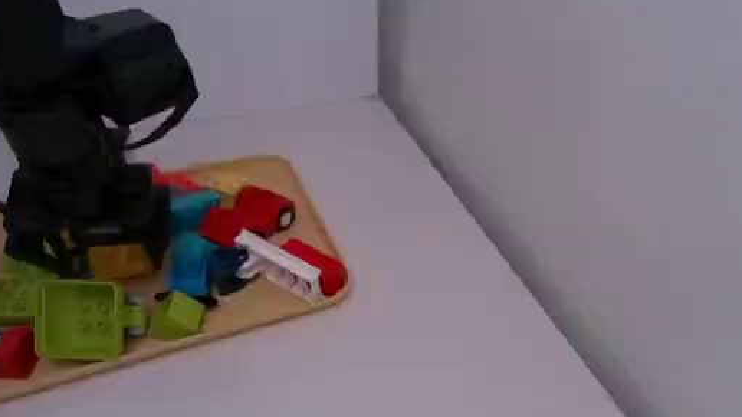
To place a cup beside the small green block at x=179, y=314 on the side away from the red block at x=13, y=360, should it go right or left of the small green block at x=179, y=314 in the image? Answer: right
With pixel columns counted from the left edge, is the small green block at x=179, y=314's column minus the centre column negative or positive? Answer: negative
